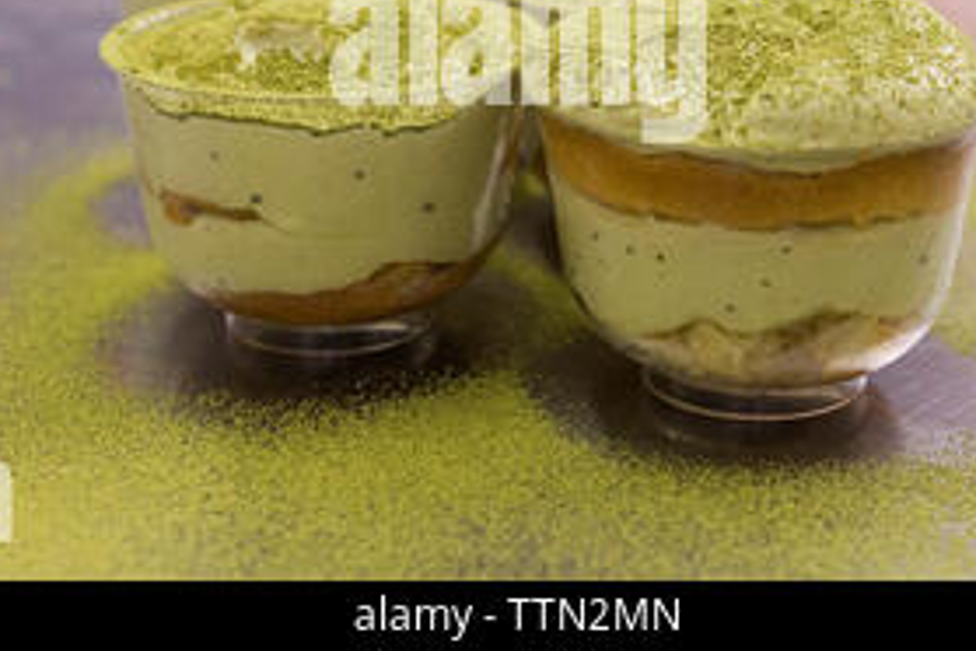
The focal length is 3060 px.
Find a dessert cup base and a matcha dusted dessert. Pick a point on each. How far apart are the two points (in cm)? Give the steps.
Dessert cup base: pixel (753, 397), depth ~ 57.8 cm
Matcha dusted dessert: pixel (778, 197), depth ~ 54.8 cm
Difference across the image ~ 3.9 cm
Depth difference = 57.8 - 54.8 = 3.0 cm
Distance = sqrt(difference across the image**2 + depth difference**2) = sqrt(3.9**2 + 3.0**2) = 4.9 cm
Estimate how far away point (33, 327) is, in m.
0.624
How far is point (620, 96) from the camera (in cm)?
56.0
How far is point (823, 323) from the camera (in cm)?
56.0
